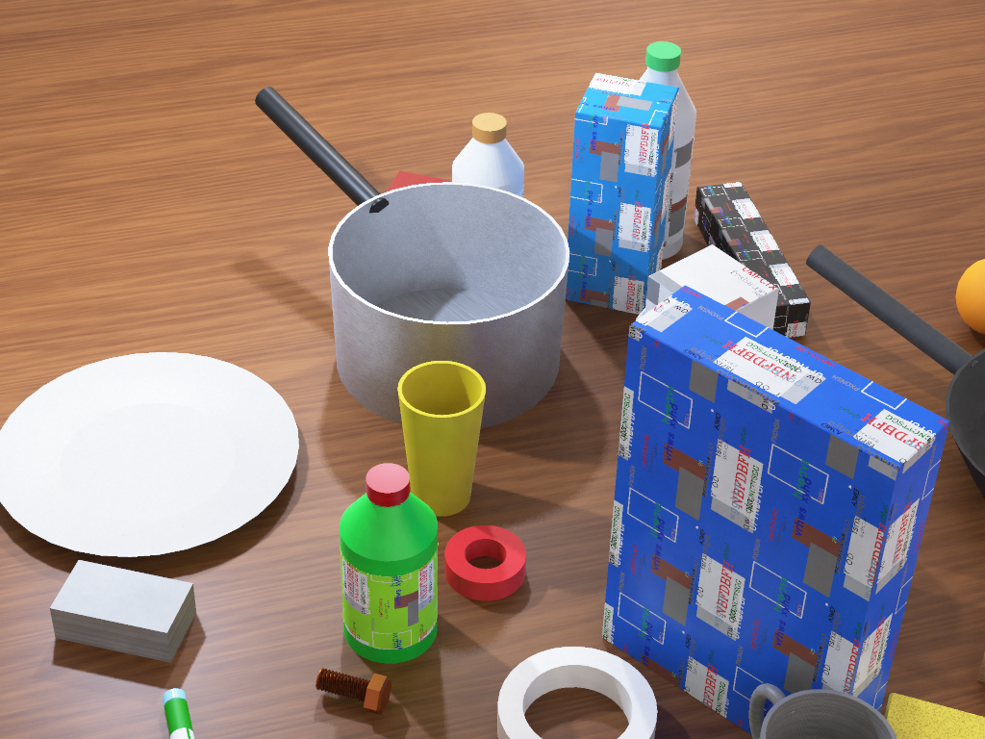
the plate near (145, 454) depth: 4.9 ft
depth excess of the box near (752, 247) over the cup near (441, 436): 0.9 ft
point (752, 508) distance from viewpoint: 3.9 ft
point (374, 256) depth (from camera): 5.3 ft
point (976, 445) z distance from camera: 5.0 ft
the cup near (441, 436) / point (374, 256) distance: 0.9 ft
